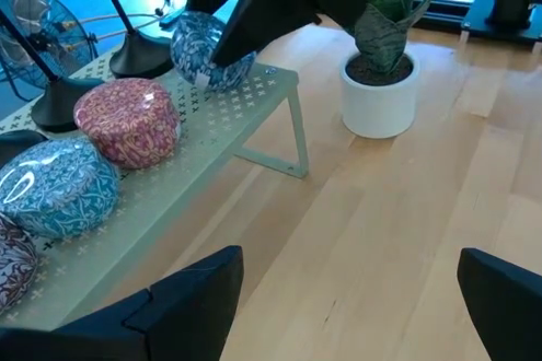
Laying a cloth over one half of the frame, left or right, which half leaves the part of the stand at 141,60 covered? Left.
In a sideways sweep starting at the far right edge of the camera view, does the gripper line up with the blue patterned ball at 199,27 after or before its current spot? After.
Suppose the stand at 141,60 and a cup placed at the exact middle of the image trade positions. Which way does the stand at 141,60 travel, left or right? Right.
